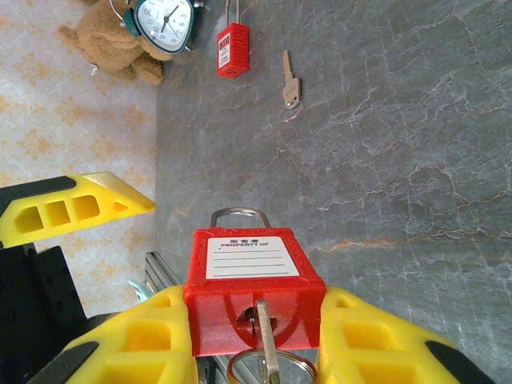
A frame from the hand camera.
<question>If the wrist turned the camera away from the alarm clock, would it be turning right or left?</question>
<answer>right</answer>
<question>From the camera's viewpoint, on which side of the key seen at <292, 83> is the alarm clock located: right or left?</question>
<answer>left</answer>
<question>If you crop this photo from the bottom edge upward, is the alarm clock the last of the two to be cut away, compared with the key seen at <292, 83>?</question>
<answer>yes</answer>
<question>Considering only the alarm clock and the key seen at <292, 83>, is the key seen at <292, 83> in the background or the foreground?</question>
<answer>the foreground</answer>
